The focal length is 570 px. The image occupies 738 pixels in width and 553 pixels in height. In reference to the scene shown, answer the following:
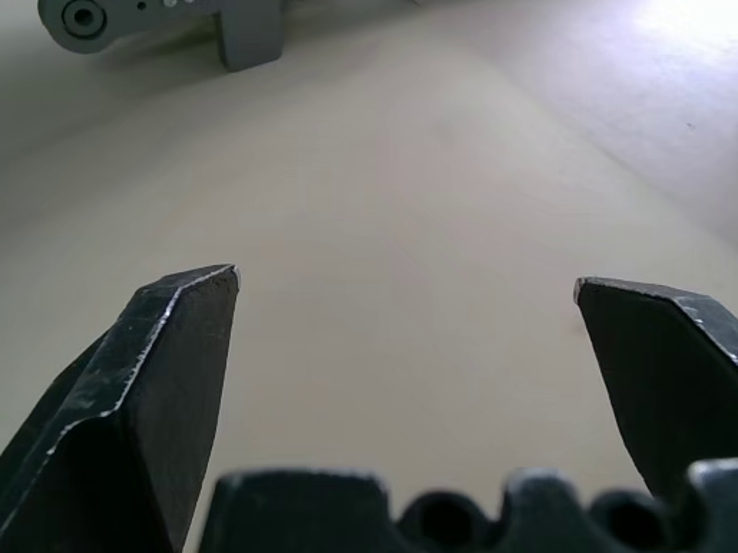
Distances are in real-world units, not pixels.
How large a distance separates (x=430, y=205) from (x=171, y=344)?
216 millimetres

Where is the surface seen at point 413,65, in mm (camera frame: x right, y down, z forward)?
(29, -135, 358)

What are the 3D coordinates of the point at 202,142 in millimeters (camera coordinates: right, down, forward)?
(-87, -71, 297)

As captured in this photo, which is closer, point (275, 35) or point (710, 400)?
point (710, 400)

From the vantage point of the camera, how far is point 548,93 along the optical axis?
34.4cm

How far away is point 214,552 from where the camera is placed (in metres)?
0.044

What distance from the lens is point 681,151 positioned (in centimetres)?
31.4

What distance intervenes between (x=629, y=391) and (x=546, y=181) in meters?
0.220

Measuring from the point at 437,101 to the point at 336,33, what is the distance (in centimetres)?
9.8

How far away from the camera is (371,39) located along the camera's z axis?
1.237 ft

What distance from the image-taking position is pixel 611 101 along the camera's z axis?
0.343 meters

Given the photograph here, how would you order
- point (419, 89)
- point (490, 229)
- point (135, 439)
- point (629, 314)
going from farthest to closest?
point (419, 89), point (490, 229), point (629, 314), point (135, 439)

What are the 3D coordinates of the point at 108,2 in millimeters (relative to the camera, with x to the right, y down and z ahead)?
(-129, -136, 274)

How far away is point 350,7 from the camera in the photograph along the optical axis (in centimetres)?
40.3

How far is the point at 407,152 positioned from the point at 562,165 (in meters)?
0.083

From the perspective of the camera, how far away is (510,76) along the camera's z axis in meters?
0.356

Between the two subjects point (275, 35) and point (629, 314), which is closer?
point (629, 314)

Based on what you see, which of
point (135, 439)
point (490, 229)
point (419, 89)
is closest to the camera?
point (135, 439)

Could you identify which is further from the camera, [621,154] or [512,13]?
[512,13]

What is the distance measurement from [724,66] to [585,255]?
226 mm

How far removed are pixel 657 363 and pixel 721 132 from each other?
31.4cm

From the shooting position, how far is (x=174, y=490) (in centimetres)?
6.8

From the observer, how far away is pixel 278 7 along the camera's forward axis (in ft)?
1.106
